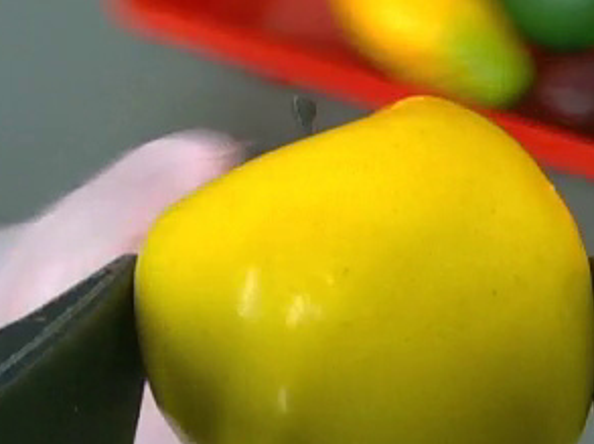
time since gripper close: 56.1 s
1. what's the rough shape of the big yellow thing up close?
rounded, with a blunt bump on top
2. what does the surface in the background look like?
plain grey surface
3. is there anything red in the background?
Yes, there's a red tray or bin at the top.
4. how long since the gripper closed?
56.1 s
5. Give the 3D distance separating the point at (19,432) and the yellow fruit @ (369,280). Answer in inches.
It comes to 1.9 inches.
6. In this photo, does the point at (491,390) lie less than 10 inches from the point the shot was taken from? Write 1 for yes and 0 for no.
1
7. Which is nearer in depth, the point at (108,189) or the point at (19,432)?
Going with the point at (19,432).
